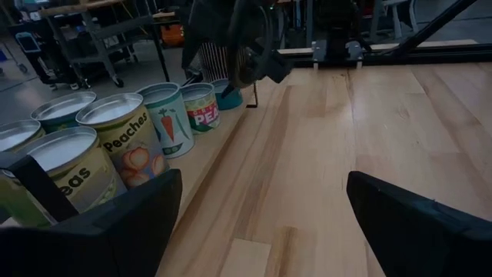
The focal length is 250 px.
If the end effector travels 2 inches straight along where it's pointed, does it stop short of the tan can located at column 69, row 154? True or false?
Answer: true
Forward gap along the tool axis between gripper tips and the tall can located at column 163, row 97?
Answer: roughly 8.7 inches
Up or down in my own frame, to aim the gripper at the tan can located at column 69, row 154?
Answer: down
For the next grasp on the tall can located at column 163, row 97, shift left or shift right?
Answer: left
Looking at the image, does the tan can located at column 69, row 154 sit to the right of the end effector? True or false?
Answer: false
